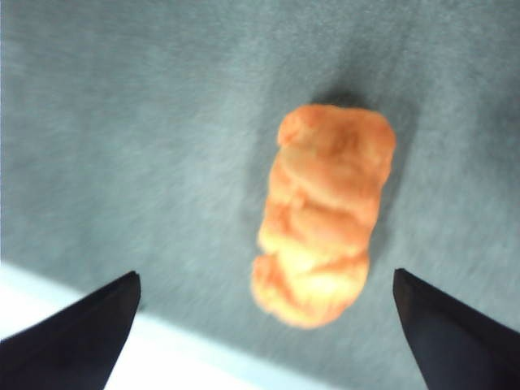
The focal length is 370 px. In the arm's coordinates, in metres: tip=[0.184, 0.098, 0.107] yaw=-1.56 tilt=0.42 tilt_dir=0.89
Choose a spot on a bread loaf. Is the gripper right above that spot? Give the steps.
Bread loaf: pixel (324, 213)
Spot straight below the gripper: (301, 248)
Error right in the picture ≈ 0.009 m
Error up in the picture ≈ 0.017 m
Picture right, in the arm's axes = (cos(yaw), sin(yaw)) = (cos(-1.56), sin(-1.56)) = (0.011, -1.000)
Picture up, in the arm's axes = (-sin(yaw), cos(yaw)) = (1.000, 0.011)
Move = error right × picture right + error up × picture up = 0.009 × (0.011, -1.000) + 0.017 × (1.000, 0.011) = (0.017, -0.009) m
New position = tip + move = (0.184, 0.098) + (0.017, -0.009) = (0.201, 0.089) m
Distance to move = √(0.017² + (-0.009)²) = 0.019 m
Lined up (within 0.02 m)? 0.019 < 0.02, so yes
